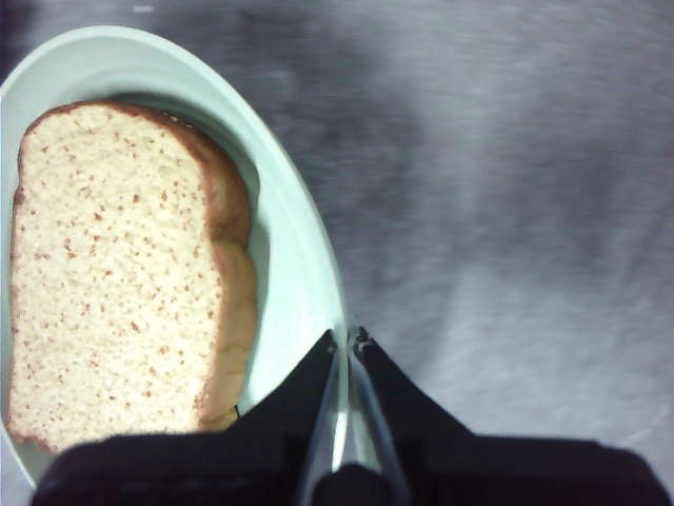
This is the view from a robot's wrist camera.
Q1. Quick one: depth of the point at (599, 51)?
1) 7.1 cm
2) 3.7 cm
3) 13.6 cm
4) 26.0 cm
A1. 3) 13.6 cm

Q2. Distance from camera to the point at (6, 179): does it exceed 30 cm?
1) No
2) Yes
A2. 1) No

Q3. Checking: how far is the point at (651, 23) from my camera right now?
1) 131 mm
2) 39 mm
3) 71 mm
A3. 1) 131 mm

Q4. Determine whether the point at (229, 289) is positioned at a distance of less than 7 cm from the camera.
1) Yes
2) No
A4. 2) No

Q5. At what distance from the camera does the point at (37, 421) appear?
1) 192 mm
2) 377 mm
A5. 1) 192 mm

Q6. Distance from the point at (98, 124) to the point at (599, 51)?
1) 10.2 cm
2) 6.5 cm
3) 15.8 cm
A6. 3) 15.8 cm

